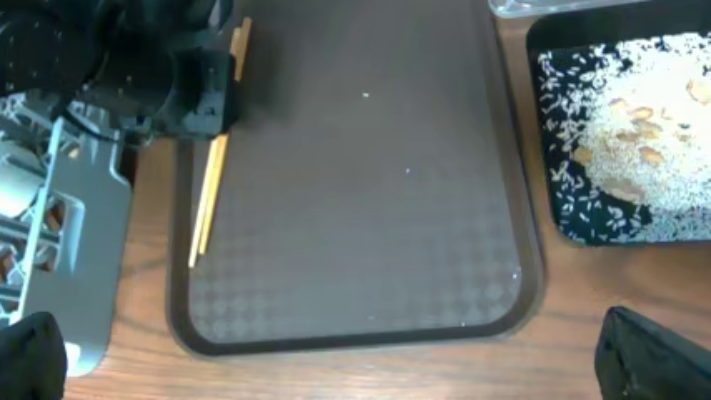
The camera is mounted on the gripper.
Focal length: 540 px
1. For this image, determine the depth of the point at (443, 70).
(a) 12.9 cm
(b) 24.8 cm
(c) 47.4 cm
c
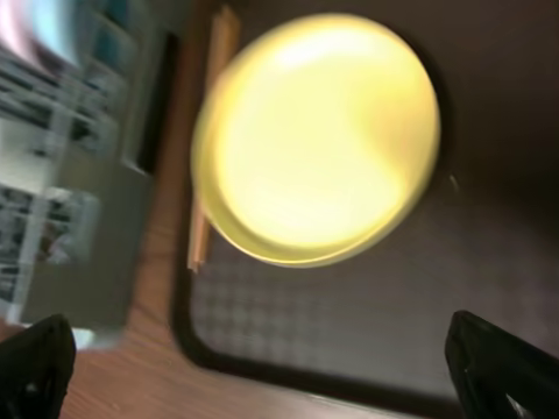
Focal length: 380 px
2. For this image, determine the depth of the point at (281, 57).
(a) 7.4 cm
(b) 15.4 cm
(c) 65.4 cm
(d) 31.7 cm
d
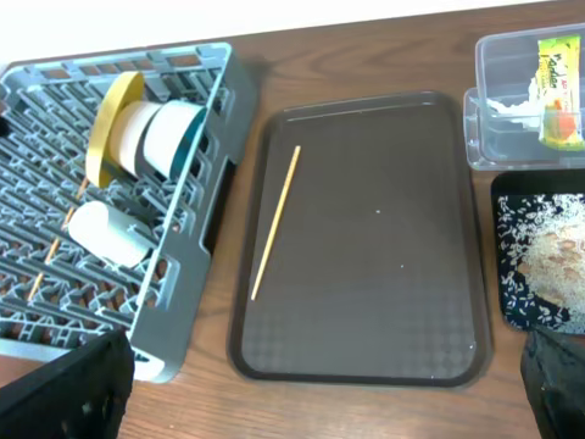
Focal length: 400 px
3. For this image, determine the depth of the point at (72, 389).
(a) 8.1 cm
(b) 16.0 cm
a
